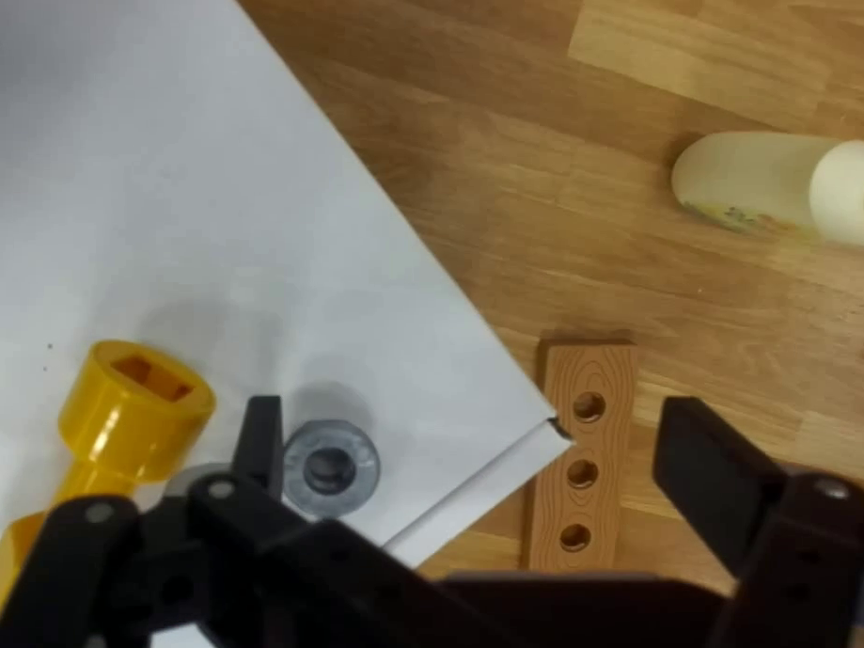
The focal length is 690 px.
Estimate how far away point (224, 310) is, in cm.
16.4
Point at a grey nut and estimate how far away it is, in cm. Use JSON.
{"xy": [363, 470], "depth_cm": 16.6}
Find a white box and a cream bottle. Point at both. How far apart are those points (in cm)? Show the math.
White box: at (166, 194), depth ≈ 15.6 cm
Cream bottle: at (785, 188), depth ≈ 22.1 cm
Offset in the image plane ≈ 18.2 cm
Depth offset = 22.1 - 15.6 = 6.5 cm
Total distance = √(offset in the image plane² + depth offset²) = √(18.2² + 6.5²) = 19.3 cm
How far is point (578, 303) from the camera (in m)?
0.289
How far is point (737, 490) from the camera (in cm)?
12.9
